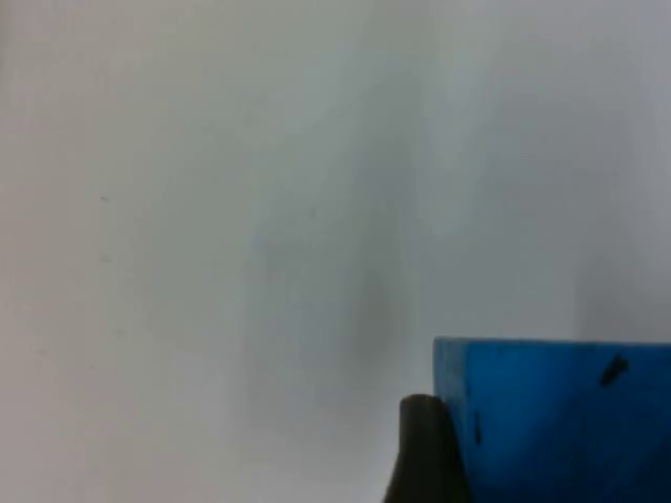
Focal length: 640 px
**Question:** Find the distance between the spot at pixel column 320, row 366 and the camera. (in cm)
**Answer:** 21.7 cm

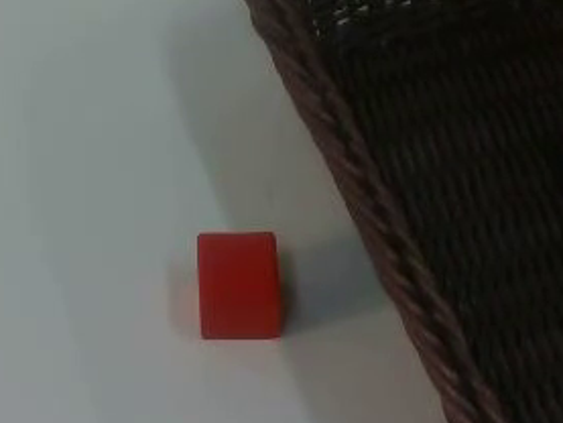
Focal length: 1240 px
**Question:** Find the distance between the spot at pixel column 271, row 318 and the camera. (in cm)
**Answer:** 44.8 cm

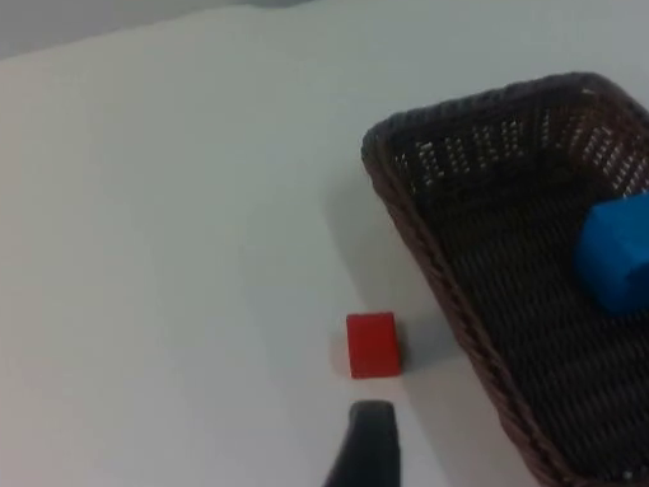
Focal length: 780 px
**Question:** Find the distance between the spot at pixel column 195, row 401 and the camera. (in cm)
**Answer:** 46.4 cm

